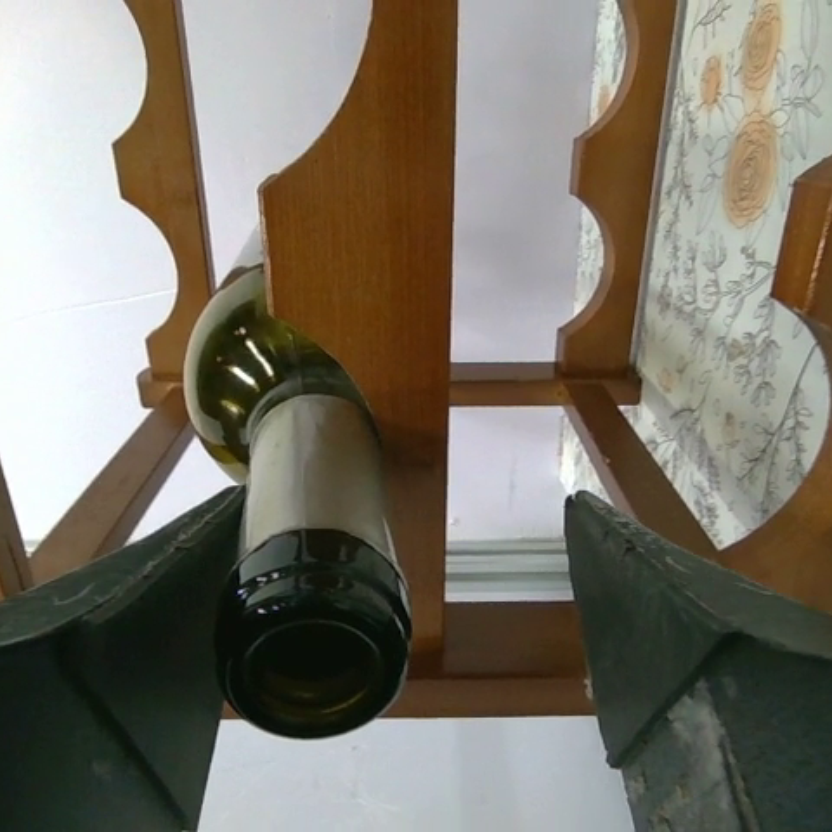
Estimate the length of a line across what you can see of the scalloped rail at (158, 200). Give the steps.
Real span ≈ 3.5 cm
Edges: (131, 204), (204, 196)
Span in the image = √((204 − 131)² + (204 − 196)²) = 73 px
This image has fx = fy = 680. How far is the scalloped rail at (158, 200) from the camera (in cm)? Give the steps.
Distance = focal length × real span / span in the image = 680 × 3.5 / 73 = 32.6 cm
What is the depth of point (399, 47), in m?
0.117
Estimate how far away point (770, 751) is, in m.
0.066
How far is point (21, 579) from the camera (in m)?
0.172
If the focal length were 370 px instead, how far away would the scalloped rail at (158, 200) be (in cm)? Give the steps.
Distance = focal length × real span / span in the image = 370 × 3.5 / 73 = 17.7 cm
